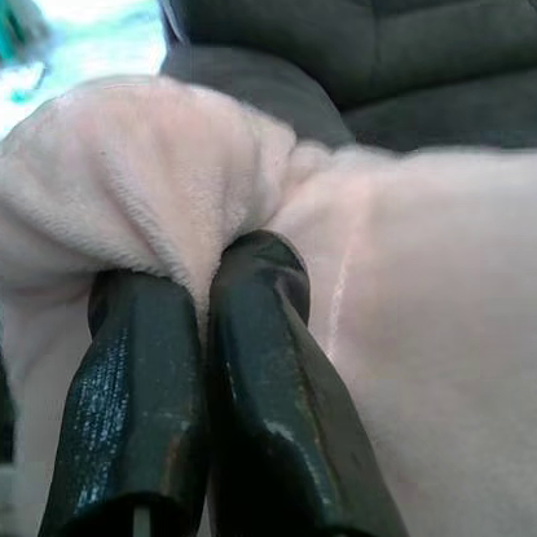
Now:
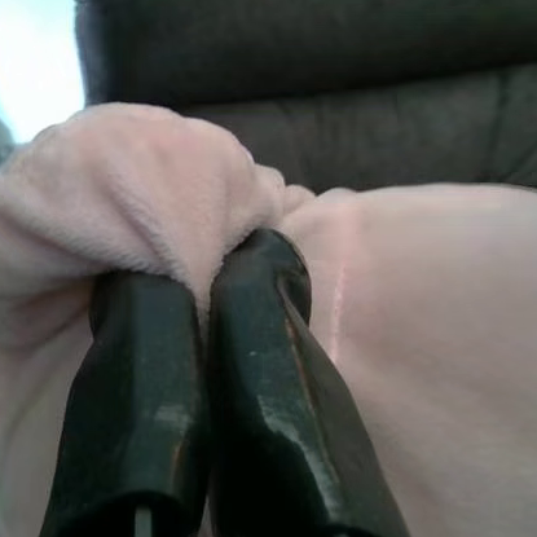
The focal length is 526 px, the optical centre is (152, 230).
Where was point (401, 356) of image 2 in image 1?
moved
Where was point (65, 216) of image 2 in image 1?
moved
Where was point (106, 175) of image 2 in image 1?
moved
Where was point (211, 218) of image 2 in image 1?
moved
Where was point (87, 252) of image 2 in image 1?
moved
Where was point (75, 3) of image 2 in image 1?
out of view
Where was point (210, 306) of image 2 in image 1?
on the gripper
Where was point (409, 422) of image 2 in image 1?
moved
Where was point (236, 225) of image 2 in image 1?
moved
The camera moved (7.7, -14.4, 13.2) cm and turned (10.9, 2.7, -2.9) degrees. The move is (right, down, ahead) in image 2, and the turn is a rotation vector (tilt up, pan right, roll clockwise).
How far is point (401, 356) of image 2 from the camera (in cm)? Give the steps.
In image 1: it moved, so can't triangulate
Depth ≈ 9.6 cm
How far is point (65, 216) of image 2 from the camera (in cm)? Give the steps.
In image 1: it moved, so can't triangulate
Depth ≈ 8.3 cm
